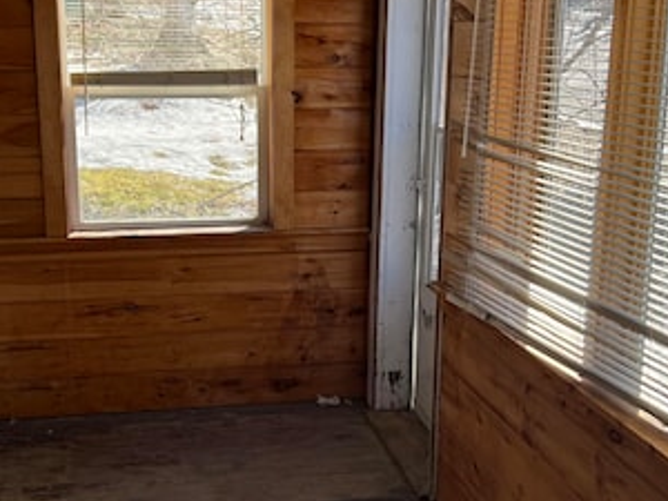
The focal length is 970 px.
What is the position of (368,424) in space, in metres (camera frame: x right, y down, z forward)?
(0.14, 0.73, 4.05)

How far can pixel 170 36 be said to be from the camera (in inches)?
152

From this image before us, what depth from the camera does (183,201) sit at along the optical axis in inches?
160

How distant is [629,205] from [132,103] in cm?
235

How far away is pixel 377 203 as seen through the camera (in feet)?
13.3

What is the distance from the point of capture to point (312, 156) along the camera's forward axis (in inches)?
160

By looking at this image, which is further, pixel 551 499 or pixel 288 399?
pixel 288 399

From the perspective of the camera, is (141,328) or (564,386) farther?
(141,328)

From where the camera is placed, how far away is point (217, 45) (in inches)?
154

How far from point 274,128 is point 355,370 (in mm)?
1139

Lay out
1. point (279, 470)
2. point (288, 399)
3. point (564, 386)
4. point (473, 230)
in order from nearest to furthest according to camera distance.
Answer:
point (564, 386) < point (473, 230) < point (279, 470) < point (288, 399)

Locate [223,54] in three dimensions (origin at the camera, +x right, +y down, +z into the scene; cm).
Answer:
(-45, -79, 393)

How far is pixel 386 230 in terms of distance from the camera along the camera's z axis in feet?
13.3

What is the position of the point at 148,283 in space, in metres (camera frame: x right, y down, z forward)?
(-0.78, 0.14, 4.03)

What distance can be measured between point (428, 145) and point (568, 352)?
1.71 m

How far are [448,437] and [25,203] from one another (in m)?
1.92

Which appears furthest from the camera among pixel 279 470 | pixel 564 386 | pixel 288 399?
pixel 288 399

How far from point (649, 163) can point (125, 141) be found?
7.97ft

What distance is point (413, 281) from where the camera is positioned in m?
4.11

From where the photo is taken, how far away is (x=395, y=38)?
3867 millimetres

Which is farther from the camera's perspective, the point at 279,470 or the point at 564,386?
the point at 279,470

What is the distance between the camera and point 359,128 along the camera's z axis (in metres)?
4.08

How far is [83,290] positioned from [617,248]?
2.48 metres
